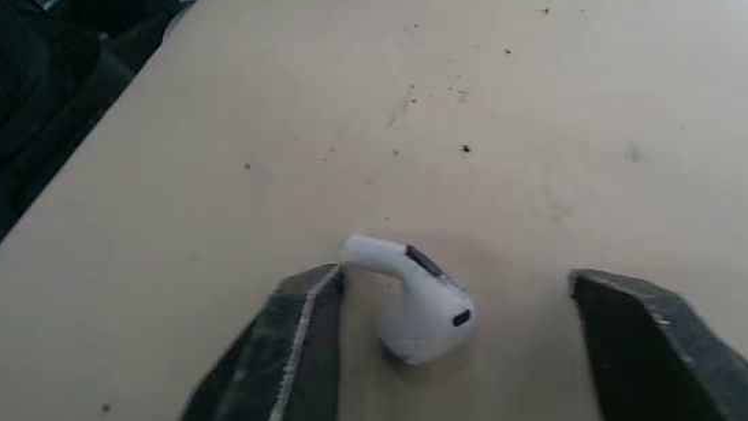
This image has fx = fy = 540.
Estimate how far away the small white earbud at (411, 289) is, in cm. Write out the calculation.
Physical size ~ 2.3 cm
Endpoints: (387, 241), (444, 356)
Apparent size = sqrt((444 - 387)**2 + (356 - 241)**2) = 128 px
Depth = focal length * physical size / apparent size = 540 * 2.3 / 128 = 9.7 cm
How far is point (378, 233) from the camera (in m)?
0.114
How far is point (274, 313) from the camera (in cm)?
7.6
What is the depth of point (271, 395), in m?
0.062
